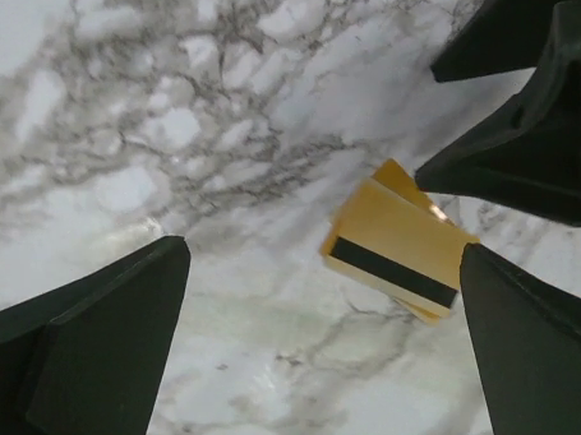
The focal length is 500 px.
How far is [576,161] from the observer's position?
18.0 cm

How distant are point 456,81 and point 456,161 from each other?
11.0 cm

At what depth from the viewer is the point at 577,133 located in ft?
0.551

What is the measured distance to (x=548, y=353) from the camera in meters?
0.083

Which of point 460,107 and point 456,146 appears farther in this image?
point 460,107

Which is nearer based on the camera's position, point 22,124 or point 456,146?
point 456,146

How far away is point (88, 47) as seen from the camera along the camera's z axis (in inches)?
10.91

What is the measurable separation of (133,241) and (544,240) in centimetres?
25.3

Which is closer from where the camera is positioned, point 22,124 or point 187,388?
point 22,124

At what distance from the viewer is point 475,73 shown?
0.855ft

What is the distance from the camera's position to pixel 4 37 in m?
0.273

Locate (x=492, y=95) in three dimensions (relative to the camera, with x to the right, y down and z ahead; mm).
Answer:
(126, -76, 298)

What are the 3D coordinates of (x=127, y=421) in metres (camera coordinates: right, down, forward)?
(-0.036, 0.045, 0.117)

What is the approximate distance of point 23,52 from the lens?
0.275 metres

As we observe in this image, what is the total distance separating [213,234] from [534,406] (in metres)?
0.223

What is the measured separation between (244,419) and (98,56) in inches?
8.76

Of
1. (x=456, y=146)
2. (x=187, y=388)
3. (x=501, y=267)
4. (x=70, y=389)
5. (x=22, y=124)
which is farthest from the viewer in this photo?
(x=187, y=388)

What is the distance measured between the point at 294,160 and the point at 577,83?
0.560ft

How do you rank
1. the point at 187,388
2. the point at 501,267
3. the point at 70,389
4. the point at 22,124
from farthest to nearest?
the point at 187,388, the point at 22,124, the point at 501,267, the point at 70,389

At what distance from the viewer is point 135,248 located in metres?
0.290

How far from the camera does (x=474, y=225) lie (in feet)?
1.002

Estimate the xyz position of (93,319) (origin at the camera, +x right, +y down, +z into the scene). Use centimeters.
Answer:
(-3.7, 1.9, 10.0)

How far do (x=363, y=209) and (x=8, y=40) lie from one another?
21.3 cm
